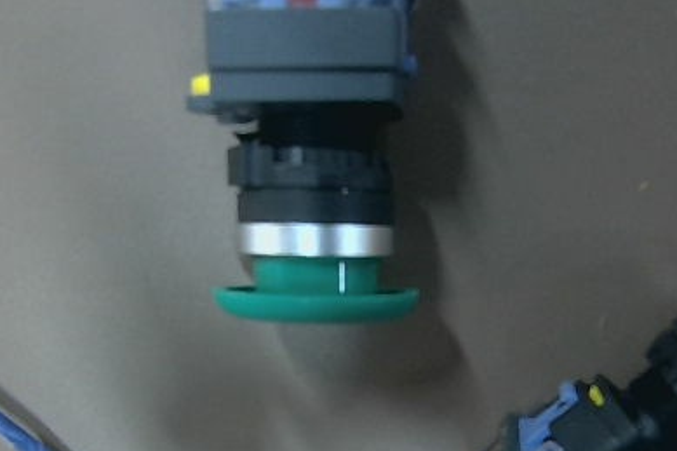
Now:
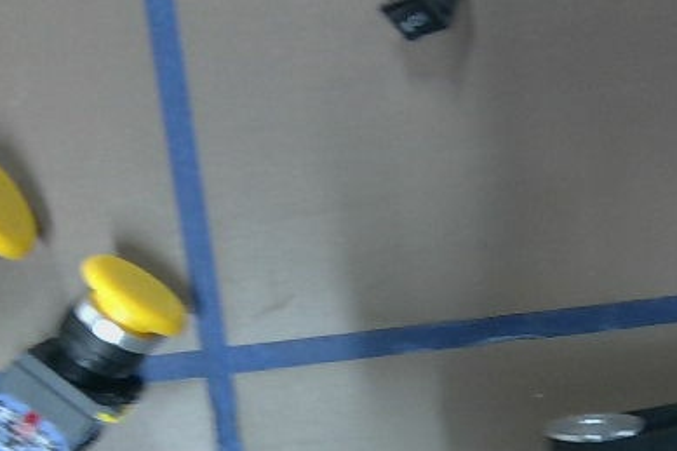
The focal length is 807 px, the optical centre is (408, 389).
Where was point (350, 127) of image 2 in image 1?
out of view
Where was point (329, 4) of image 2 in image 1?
out of view
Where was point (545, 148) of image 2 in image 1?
out of view
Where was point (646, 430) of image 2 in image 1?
out of view
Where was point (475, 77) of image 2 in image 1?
out of view
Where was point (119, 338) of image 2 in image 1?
out of view
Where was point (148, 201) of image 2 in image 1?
out of view
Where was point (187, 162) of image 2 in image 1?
out of view
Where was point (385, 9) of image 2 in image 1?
out of view
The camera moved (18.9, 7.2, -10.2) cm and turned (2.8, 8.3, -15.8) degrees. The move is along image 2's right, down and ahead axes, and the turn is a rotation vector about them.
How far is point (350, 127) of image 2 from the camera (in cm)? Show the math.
Same point in image 1: out of view, so can't triangulate
Depth by eye ≈ 27.9 cm
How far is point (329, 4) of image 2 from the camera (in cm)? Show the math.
Same point in image 1: out of view, so can't triangulate
Depth by eye ≈ 27.1 cm
